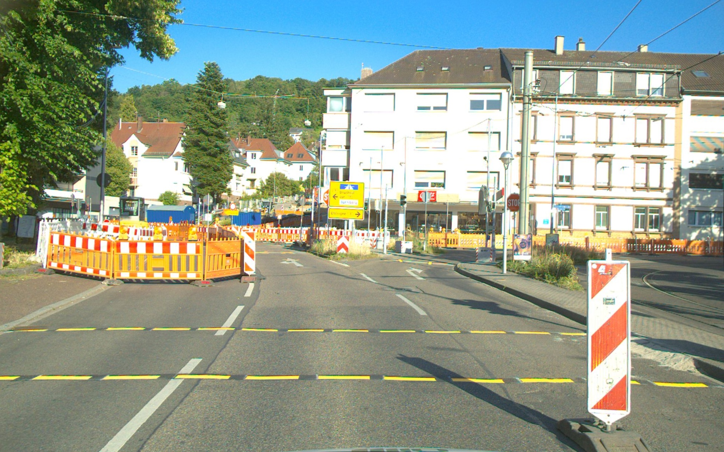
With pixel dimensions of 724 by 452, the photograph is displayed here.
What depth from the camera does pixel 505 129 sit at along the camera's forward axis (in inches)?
1883

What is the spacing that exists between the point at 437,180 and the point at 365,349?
41.9 m

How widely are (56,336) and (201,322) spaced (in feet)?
6.60

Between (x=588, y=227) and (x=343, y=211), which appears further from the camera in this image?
(x=588, y=227)

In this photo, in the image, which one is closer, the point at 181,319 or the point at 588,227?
the point at 181,319

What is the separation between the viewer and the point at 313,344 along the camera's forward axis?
7.70 meters

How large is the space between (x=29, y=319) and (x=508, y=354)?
7576mm

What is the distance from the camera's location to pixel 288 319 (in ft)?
32.6

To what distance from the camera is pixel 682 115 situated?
156ft

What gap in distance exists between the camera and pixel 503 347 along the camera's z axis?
779 cm

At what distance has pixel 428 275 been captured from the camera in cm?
1937

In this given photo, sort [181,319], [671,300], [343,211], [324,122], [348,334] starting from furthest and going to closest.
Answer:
[324,122], [343,211], [671,300], [181,319], [348,334]

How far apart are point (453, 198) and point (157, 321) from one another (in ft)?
128

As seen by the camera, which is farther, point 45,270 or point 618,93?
point 618,93

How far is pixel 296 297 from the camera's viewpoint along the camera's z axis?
506 inches

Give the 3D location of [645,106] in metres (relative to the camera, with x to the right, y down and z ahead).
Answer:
(21.72, -8.66, 47.66)

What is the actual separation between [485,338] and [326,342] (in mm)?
2262

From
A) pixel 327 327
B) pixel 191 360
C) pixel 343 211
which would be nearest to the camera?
pixel 191 360

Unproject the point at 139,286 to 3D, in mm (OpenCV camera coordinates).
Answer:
(-5453, 1475, 14559)

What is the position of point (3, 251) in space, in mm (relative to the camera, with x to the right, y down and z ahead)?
(-8762, 676, 14635)

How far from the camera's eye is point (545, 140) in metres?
47.8

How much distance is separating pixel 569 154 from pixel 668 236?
9793 mm

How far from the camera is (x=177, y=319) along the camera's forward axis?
9722 millimetres
